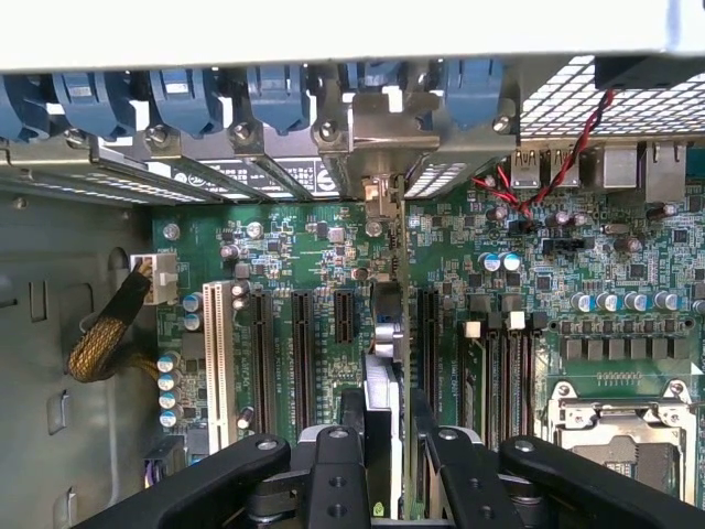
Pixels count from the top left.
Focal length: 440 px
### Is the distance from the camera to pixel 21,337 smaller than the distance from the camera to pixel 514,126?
nope

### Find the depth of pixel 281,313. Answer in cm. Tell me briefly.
From the lens, pixel 281,313 is about 21.5 centimetres away.

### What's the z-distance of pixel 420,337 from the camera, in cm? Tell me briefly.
Pixel 420,337 has a depth from the camera of 21.1 centimetres.

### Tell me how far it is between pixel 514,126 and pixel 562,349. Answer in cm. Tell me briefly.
The segment joining pixel 514,126 and pixel 562,349 has a length of 14.7 centimetres.

